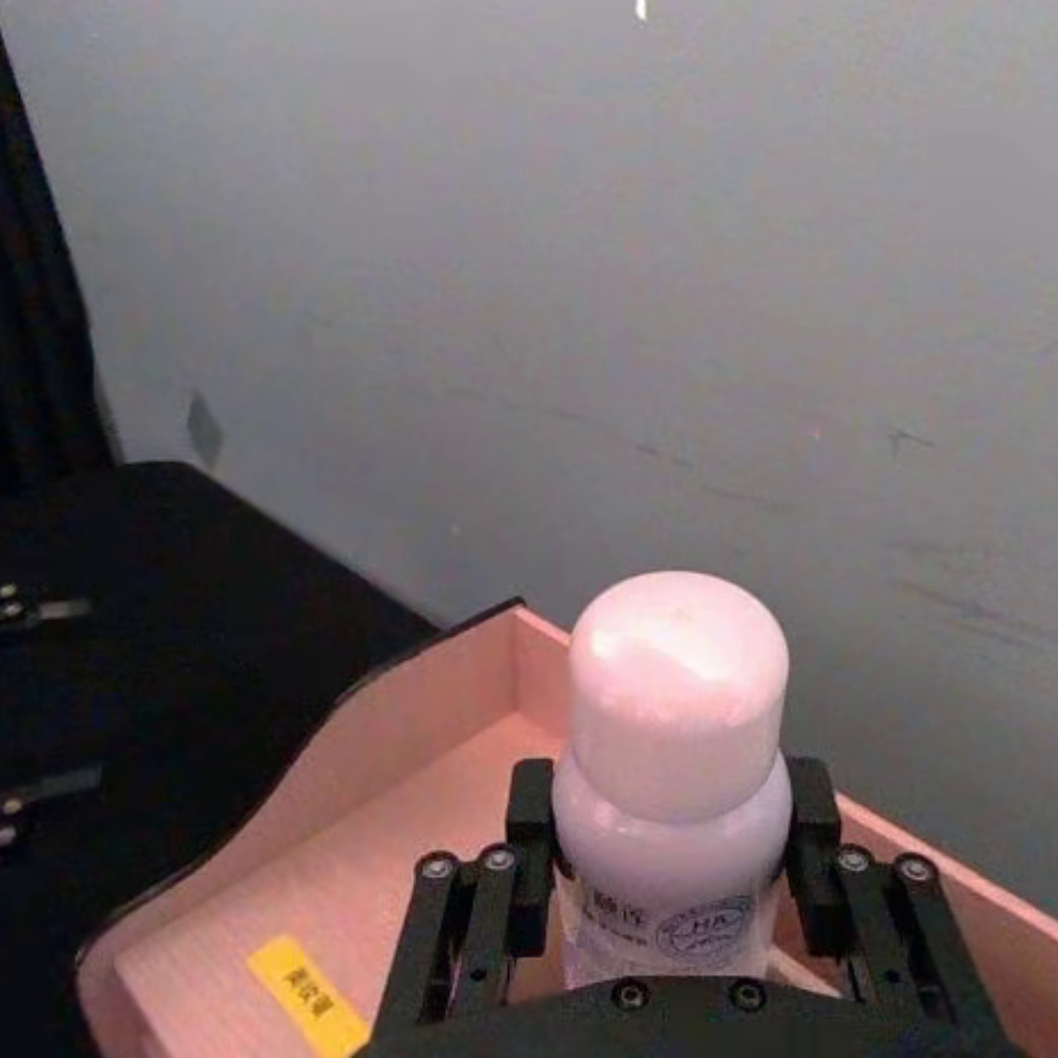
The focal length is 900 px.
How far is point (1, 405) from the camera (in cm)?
84.2
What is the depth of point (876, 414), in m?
0.335
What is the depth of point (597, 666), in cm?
13.3
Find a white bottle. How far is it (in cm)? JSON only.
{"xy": [670, 794], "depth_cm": 13.2}
